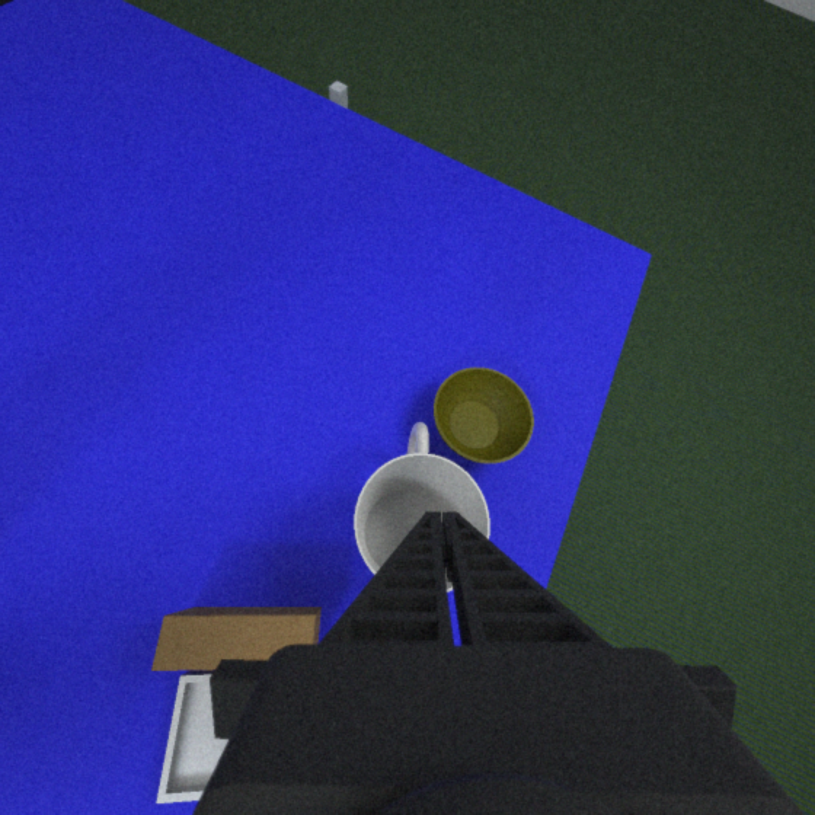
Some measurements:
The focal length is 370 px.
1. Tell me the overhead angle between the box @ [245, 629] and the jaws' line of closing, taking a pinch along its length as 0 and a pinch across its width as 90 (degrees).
0 deg
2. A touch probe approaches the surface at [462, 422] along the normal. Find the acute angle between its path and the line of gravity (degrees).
0 deg
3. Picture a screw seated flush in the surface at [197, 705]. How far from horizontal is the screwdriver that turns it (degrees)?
90 deg
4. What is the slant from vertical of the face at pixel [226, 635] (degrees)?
90 deg
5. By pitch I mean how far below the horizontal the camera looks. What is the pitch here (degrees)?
66 deg
